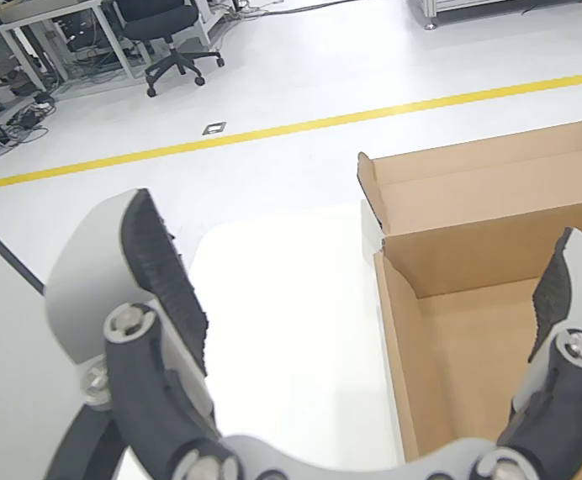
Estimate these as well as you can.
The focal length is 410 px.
deeper of point (277, 151) and point (220, 108) = point (220, 108)
depth at point (74, 157) (metres) = 2.59
estimated depth of point (396, 36) (metres) = 2.70
camera proximity point (357, 124) vs point (251, 89) = point (357, 124)
point (310, 146) depth (metres) = 1.95
point (74, 157) to point (396, 36) dist (metres) = 2.26
